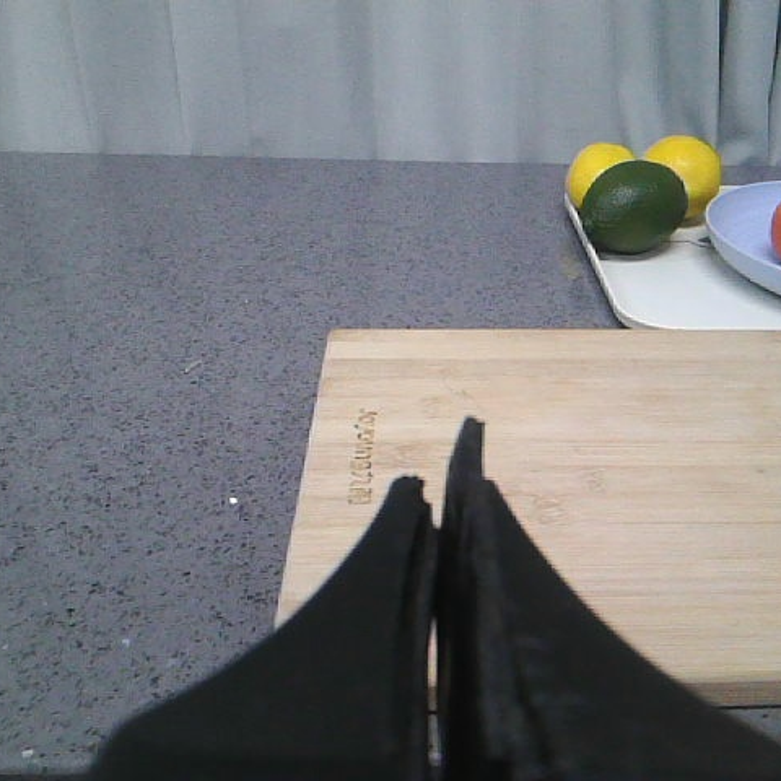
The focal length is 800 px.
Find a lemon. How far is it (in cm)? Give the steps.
Location: (601, 155)
Opposite edges: (567, 190), (617, 145)
Size in pixels = sqrt((617 - 567)^2 + (190 - 145)^2) = 67 px
Physical size ≈ 5.3 cm
Distance = focal length * physical size / size in pixels = 800 * 5.3 / 67 = 63.3 cm
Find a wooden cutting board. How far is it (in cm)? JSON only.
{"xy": [672, 464], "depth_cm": 36.2}
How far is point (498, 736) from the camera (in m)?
0.068
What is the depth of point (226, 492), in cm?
36.3
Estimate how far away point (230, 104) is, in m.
0.769
